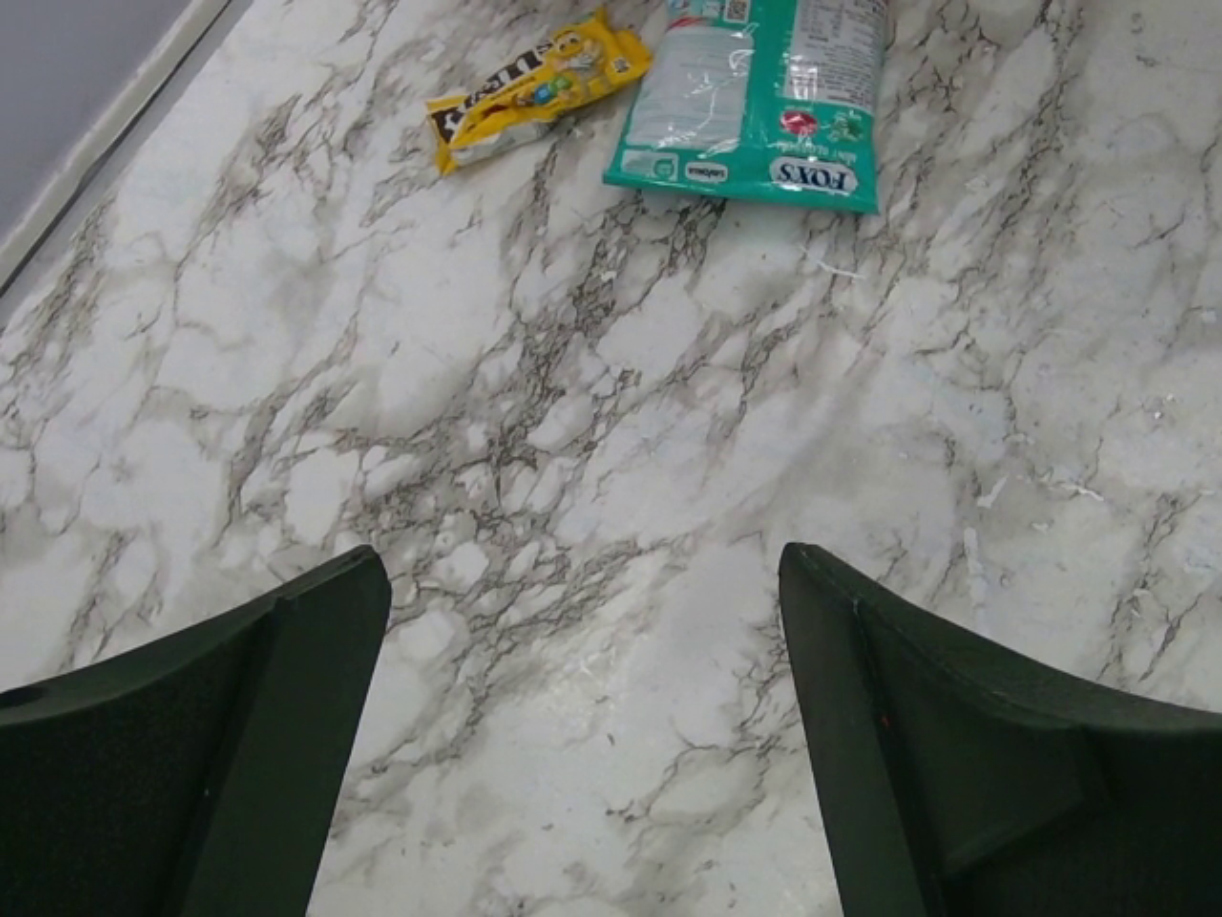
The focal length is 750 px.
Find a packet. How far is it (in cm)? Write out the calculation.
Position in the image: (753, 106)
Edges: (638, 95), (873, 106)
Apparent size = √((873 − 638)² + (106 − 95)²) = 235 px
Real size ≈ 11.7 cm
Depth = focal length × real size ÷ apparent size = 750 × 11.7 ÷ 235 = 37.3 cm
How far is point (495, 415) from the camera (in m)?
0.407
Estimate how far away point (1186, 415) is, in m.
0.345
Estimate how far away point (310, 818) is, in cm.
11.1
